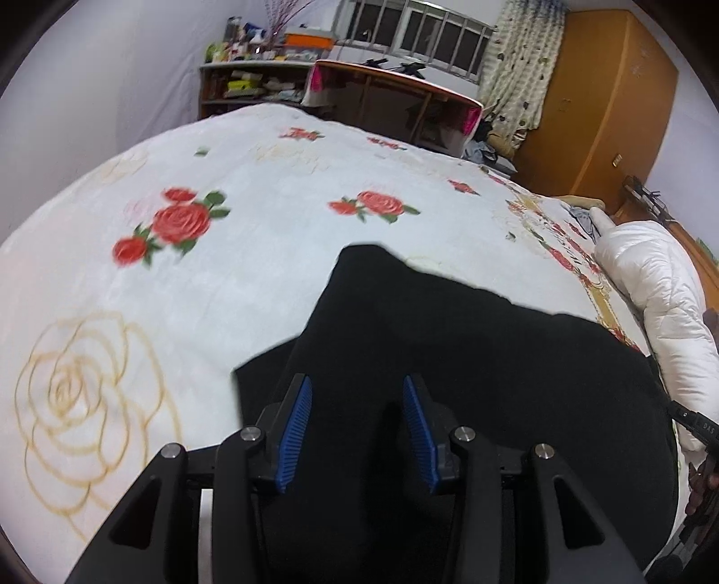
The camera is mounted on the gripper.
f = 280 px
Query: Seen from the camera, which is farther off, the flowered white bedspread @ (x=270, y=252) or the point at (x=375, y=387)?
Result: the flowered white bedspread @ (x=270, y=252)
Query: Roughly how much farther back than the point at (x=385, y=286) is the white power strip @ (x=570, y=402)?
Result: white power strip not found
Query: How far is the point at (x=340, y=493) from where the picture was taken?
Result: 9.8 centimetres
Query: Point to a large black garment.
Result: (x=450, y=342)
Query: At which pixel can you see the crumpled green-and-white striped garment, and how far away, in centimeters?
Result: not visible
